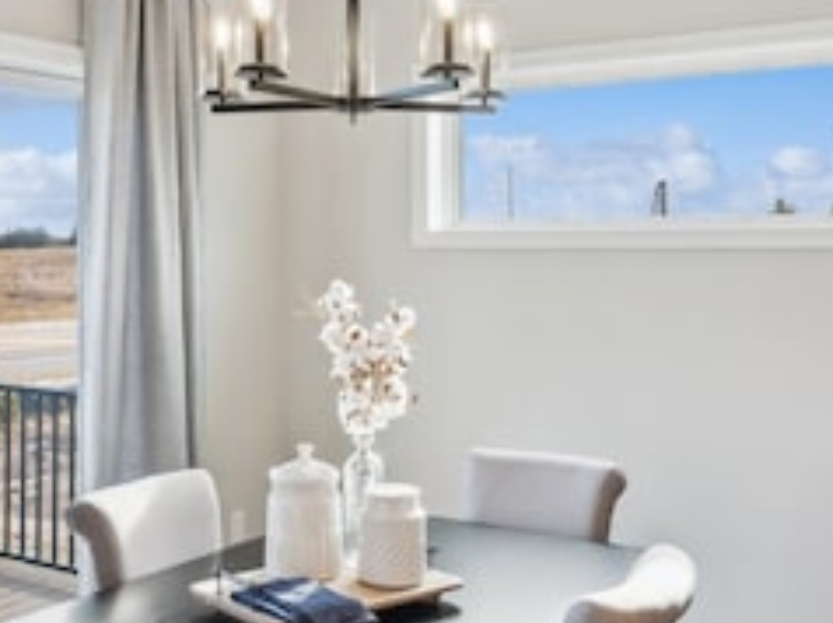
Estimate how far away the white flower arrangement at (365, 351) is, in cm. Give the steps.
Opposite edges: (347, 281), (359, 443)
Real size ≈ 34.8 cm
Size in pixels = √((359 − 347)² + (443 − 281)²) = 162 px
Focal length ≈ 1140 px
Depth = focal length × real size ÷ size in pixels = 1140 × 34.8 ÷ 162 = 244.9 cm
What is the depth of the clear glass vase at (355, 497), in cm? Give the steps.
Opposite edges: (354, 433), (354, 568)
Real size ≈ 29.8 cm
Size in pixels = 568 − 433 = 135 px
Depth = focal length × real size ÷ size in pixels = 1140 × 29.8 ÷ 135 = 251.6 cm
